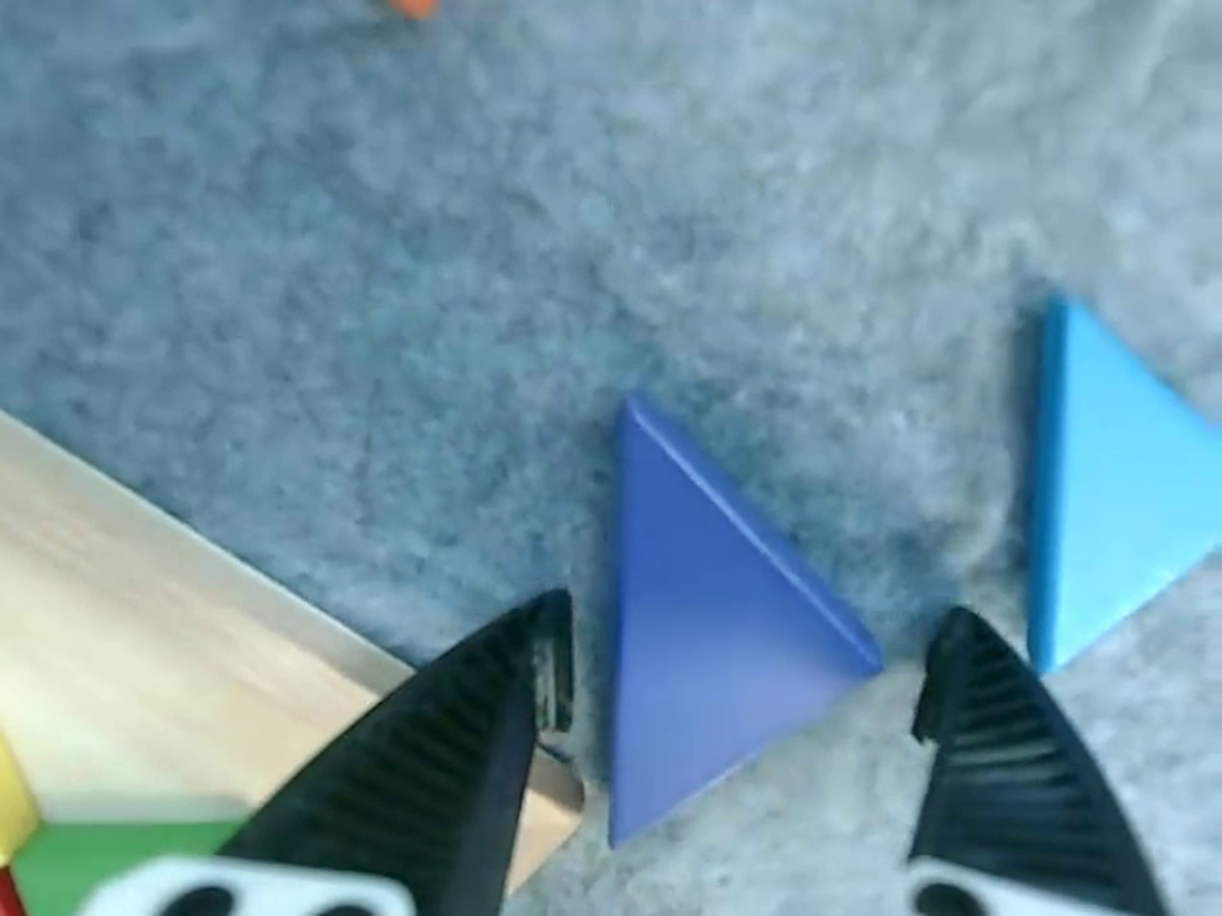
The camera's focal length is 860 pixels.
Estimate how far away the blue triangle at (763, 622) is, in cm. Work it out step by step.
Actual span ≈ 3.1 cm
Edges: (619, 620), (861, 625)
Span in the image = √((861 - 619)² + (625 - 620)²) = 242 px
Distance = focal length × actual span / span in the image = 860 × 3.1 / 242 = 11.0 cm
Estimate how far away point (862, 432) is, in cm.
10.8
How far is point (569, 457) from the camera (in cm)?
11.0
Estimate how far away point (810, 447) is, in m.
0.109
